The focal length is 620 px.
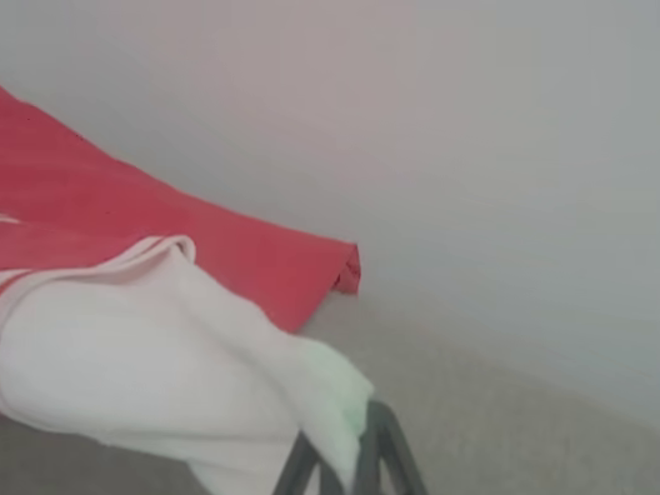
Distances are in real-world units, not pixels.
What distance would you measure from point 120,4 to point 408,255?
25.5 cm

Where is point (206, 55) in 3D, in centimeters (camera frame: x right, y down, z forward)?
(-7.9, -12.3, 41.6)

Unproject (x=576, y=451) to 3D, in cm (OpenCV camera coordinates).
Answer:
(12.1, 10.0, 29.2)

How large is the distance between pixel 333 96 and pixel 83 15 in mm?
178

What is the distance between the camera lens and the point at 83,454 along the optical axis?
0.24 m

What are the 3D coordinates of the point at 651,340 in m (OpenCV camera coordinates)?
(0.230, 0.067, 0.434)

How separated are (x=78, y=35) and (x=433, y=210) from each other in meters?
0.27

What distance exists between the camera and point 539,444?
0.29 meters

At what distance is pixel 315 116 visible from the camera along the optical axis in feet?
1.37

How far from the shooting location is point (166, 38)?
419mm

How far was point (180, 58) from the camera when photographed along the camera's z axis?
0.42m

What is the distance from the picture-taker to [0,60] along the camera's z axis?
0.47 m

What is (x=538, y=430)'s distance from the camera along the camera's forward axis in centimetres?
29.8

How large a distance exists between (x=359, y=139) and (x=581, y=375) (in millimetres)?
251

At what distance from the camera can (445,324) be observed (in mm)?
484

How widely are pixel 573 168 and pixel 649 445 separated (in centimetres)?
16.7

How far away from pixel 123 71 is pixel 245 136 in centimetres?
9.5

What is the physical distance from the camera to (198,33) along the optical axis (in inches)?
16.13
